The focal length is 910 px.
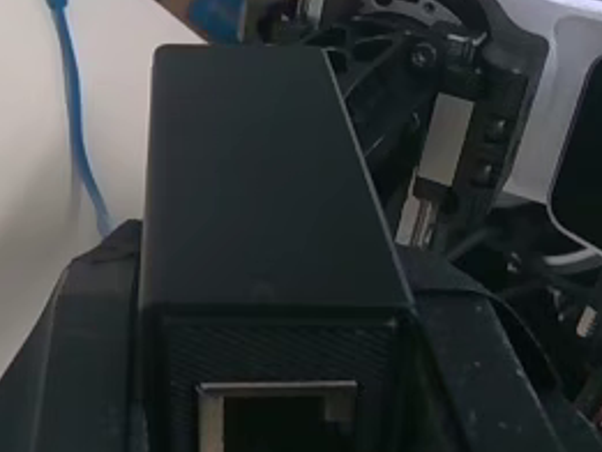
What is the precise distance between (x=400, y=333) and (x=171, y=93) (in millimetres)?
41

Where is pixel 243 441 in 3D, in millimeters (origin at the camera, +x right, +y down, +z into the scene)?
(-5, 16, 71)

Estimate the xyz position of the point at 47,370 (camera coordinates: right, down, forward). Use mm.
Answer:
(-19, 11, 66)

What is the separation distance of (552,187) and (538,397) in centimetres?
13.3

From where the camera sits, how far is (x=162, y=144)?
0.087 meters

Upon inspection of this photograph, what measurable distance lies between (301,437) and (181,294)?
1.5 cm

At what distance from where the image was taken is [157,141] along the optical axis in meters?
0.088

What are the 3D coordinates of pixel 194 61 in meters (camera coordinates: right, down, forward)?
(-0.012, -0.019, 0.104)

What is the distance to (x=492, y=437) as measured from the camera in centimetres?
6.4

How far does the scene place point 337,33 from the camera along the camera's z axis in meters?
0.185

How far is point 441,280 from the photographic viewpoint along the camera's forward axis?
7.6 cm

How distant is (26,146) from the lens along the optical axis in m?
0.415

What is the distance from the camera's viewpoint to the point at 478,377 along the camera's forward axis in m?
0.067

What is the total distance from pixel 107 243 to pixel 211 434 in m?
0.025

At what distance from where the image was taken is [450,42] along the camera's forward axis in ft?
0.604

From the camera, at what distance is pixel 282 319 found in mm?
68

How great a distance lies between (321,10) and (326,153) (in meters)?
0.110

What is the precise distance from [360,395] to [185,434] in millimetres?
14
